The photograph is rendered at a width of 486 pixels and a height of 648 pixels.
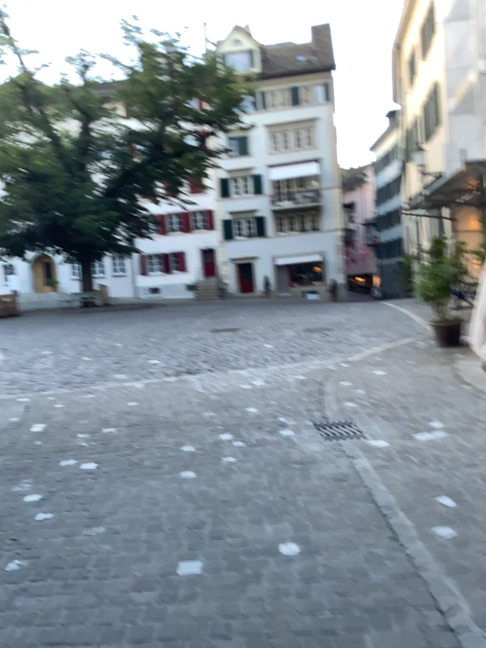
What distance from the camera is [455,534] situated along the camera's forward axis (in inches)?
104

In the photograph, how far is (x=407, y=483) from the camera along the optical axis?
3.29 metres

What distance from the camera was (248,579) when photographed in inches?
91.6

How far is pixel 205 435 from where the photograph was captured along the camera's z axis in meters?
4.50

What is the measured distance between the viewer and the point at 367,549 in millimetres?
2545

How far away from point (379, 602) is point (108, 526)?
1.51m

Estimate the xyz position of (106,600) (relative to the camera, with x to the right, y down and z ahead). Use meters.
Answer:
(-0.57, 1.19, 2.24)

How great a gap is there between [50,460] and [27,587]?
1.80m

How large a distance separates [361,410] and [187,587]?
289 cm

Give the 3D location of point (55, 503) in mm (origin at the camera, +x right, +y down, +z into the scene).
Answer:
(-1139, 1142, 3270)

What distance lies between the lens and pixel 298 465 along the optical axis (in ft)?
12.2

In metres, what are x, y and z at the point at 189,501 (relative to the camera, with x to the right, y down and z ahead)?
(-0.31, 1.10, 3.20)

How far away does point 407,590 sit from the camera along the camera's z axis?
2.19 metres

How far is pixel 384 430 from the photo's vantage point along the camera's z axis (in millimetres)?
4281

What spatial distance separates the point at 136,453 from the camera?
4129 mm
